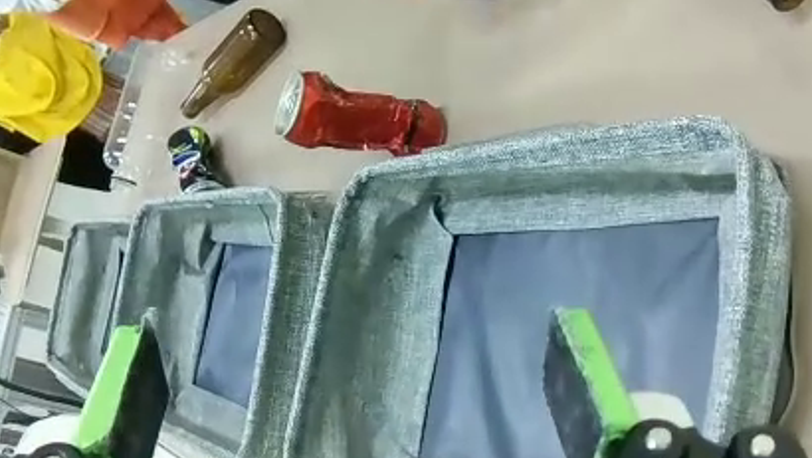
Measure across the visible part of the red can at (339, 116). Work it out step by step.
Real span ≈ 13.1 cm
Edges: (279, 102), (442, 142)
Span in the image = √((442 - 279)² + (142 - 102)²) = 168 px
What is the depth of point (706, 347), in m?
0.32
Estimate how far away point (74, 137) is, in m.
2.54
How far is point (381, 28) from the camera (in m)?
0.68
